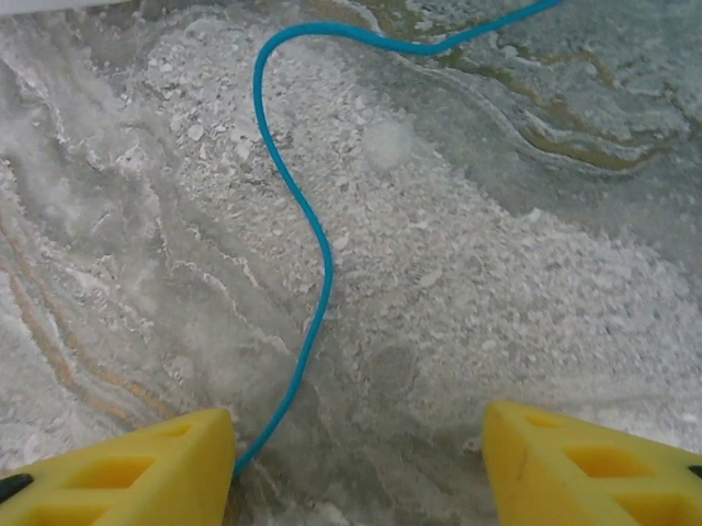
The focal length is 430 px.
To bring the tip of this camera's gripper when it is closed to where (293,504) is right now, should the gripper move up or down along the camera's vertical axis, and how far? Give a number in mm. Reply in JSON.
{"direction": "down", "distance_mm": 20}

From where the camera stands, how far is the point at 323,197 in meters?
0.10

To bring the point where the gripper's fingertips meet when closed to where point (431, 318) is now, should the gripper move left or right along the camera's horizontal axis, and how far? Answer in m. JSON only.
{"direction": "right", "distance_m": 0.017}

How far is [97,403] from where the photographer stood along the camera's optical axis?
101 millimetres

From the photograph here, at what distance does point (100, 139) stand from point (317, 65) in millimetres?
58

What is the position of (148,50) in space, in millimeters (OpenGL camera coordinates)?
(-52, 54, -108)

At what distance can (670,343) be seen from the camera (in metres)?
0.10

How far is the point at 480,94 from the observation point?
4.13 inches

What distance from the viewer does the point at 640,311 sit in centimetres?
9.9

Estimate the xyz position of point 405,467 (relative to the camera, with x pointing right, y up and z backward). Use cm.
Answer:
(1.2, -4.7, -9.8)

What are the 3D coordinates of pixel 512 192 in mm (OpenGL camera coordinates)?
(39, 17, -103)

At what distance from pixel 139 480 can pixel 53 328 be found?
2.30 inches

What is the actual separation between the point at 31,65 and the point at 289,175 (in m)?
0.07

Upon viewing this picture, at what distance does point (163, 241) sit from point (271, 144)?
3.5 cm

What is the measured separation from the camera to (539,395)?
0.323 feet

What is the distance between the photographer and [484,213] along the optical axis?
10.2 cm

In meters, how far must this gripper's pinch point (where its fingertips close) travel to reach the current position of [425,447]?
0.02

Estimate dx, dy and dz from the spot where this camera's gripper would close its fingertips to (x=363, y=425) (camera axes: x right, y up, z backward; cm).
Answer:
(0.2, -0.2, -0.5)

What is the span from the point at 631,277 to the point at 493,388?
42mm

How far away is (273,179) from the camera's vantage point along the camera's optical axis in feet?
0.34

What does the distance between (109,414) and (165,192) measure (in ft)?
0.18

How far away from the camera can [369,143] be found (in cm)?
10.5
